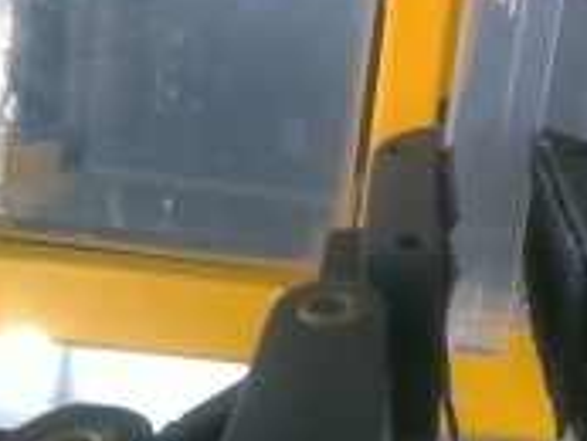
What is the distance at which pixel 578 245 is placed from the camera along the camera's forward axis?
0.235 ft

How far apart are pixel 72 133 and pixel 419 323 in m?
0.091

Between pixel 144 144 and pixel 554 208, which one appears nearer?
pixel 554 208

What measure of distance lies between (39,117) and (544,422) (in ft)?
0.338

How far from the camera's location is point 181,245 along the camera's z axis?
0.473ft

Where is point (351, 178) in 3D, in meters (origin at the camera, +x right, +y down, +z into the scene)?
(0.010, -0.007, 0.127)

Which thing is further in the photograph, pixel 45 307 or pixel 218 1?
pixel 45 307

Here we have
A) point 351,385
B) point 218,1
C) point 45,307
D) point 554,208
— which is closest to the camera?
point 351,385

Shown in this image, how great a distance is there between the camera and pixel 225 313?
139 mm

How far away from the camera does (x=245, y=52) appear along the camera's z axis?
0.123 meters

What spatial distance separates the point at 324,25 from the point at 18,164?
62 millimetres

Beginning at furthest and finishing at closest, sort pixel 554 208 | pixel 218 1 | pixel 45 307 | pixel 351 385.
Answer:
1. pixel 45 307
2. pixel 218 1
3. pixel 554 208
4. pixel 351 385

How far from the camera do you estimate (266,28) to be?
122mm

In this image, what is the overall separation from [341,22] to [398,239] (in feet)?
0.226

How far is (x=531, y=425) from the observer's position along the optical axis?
111 millimetres

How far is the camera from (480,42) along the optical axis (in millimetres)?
96

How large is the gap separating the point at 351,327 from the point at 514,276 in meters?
0.037

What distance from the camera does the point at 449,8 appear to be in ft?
0.418

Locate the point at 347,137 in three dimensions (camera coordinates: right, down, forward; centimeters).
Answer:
(1.0, -1.4, 12.7)

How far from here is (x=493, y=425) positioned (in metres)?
0.113

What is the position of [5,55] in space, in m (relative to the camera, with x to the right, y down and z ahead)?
(-0.051, -0.030, 0.138)
